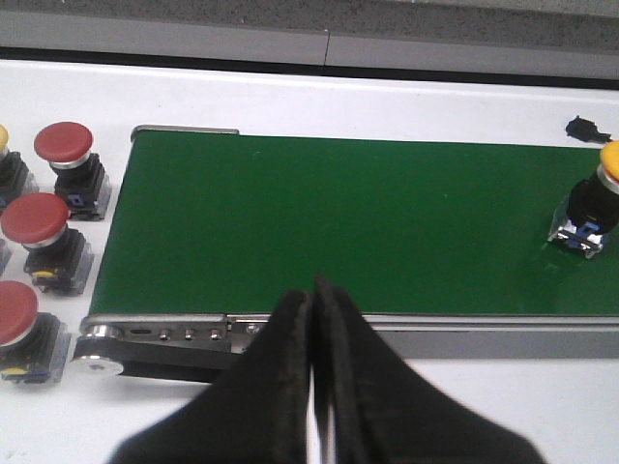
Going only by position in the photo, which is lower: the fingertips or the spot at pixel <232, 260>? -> the fingertips
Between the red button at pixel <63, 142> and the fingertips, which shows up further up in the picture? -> the red button at pixel <63, 142>
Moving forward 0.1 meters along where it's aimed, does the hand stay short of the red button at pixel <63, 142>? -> yes
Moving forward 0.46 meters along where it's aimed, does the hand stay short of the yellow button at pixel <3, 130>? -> no
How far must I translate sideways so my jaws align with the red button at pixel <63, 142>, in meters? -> 0.171 meters to the left
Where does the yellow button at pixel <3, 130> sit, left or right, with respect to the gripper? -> left
